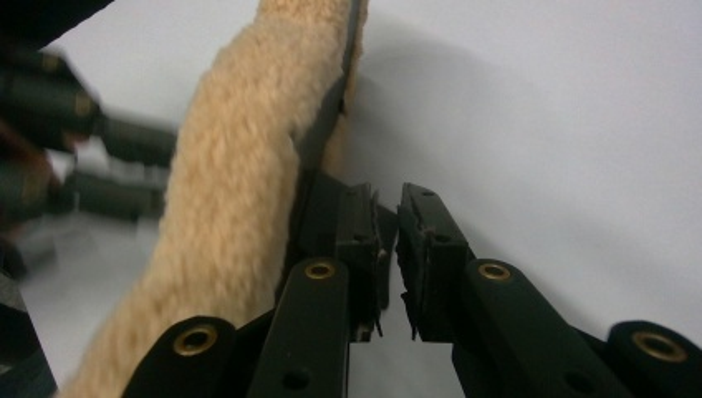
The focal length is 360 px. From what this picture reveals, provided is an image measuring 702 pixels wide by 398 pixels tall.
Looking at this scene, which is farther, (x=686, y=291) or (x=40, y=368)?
(x=40, y=368)

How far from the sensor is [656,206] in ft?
0.573

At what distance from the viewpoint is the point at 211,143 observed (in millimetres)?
86

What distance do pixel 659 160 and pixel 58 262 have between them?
14.25 inches

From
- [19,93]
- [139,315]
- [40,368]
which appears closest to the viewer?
[139,315]

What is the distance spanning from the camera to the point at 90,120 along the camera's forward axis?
0.137 m

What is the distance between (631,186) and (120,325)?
0.221 m

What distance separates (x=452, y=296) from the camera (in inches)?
3.11

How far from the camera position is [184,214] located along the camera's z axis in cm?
8.2

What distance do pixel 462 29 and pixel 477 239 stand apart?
0.529ft

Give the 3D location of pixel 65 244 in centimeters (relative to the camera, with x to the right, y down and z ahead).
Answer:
(-19.3, 3.1, 24.2)

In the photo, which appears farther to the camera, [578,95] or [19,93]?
[578,95]

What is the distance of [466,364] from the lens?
7.0 cm

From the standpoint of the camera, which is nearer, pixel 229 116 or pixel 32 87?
pixel 229 116

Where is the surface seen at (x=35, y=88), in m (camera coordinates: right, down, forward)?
(-0.113, -0.039, 0.128)

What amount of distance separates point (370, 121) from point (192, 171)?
0.542 ft

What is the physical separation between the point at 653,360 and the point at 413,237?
1.95 inches

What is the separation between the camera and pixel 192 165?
0.085 meters

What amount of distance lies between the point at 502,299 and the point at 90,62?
0.414m

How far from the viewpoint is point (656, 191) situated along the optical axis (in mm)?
178

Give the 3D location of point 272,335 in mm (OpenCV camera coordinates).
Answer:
(-12, 21, 56)

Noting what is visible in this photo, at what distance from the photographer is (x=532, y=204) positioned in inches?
7.40

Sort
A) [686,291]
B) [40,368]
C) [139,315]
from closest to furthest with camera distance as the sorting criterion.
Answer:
1. [139,315]
2. [686,291]
3. [40,368]
